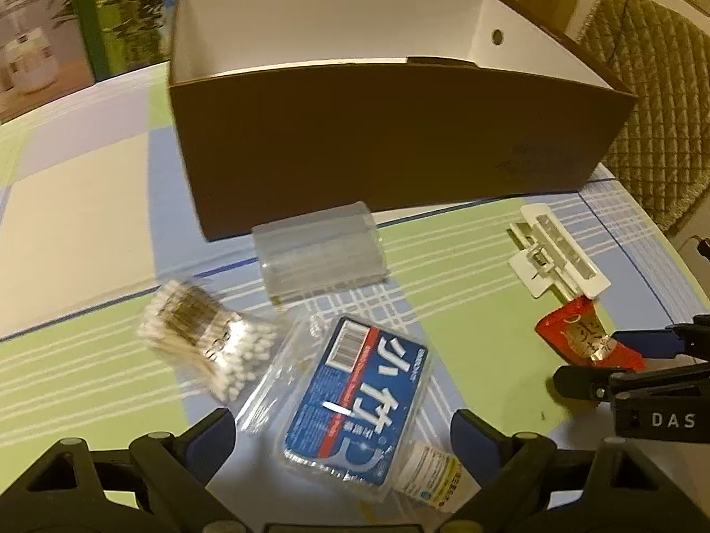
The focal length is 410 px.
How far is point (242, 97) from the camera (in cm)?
17.1
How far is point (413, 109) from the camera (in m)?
0.205
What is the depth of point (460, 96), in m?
0.203
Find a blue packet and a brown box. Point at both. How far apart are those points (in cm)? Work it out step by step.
Blue packet: at (358, 404), depth ≈ 18.3 cm
Brown box: at (391, 89), depth ≈ 18.9 cm
Offset across the image ≈ 16.1 cm
Depth offset = 18.9 - 18.3 = 0.6 cm
Distance = sqrt(offset across the image^2 + depth offset^2) = sqrt(16.1^2 + 0.6^2) = 16.1 cm
